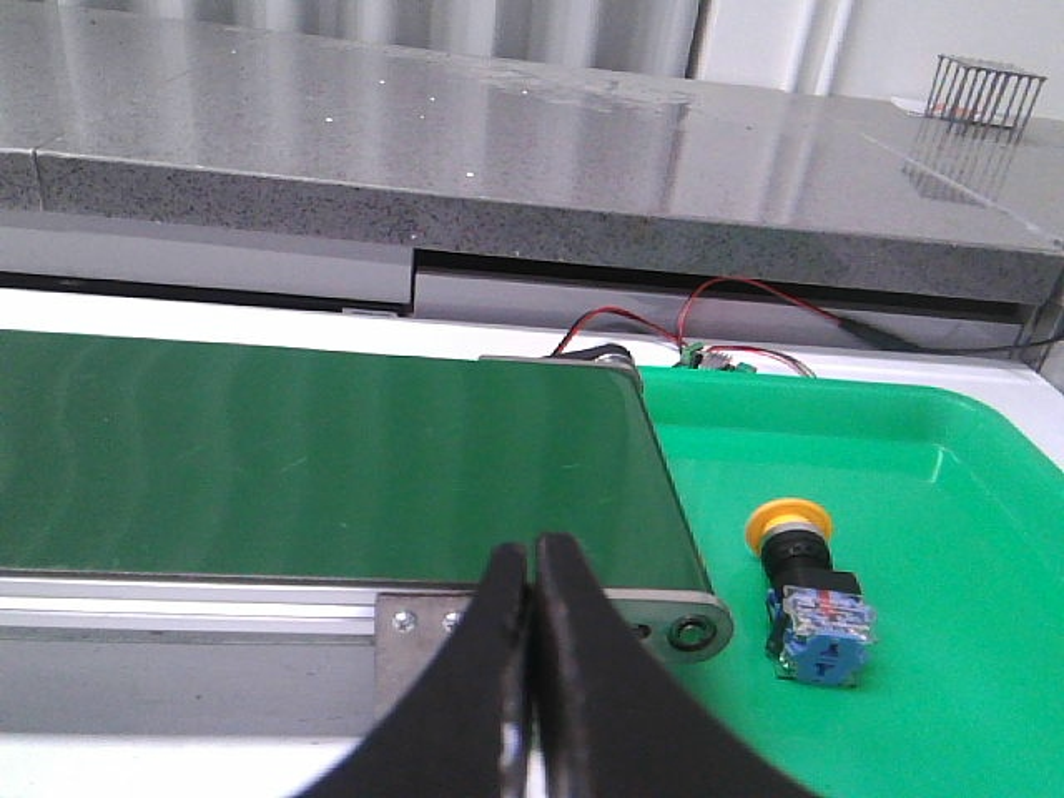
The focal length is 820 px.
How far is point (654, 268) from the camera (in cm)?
55.0
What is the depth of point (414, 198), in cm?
51.8
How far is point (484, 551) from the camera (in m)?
0.271
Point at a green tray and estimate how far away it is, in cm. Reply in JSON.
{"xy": [948, 501], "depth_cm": 44.3}
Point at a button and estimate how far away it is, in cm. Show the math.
Position in the image: (810, 586)
Endpoints: (795, 499), (831, 685)
Apparent size = √((831 − 795)² + (685 − 499)²) = 189 px
Physical size ≈ 8.2 cm
Distance from the camera = focal length × physical size / apparent size = 820 × 8.2 / 189 = 35.6 cm
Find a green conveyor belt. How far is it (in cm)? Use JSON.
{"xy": [301, 458], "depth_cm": 30.4}
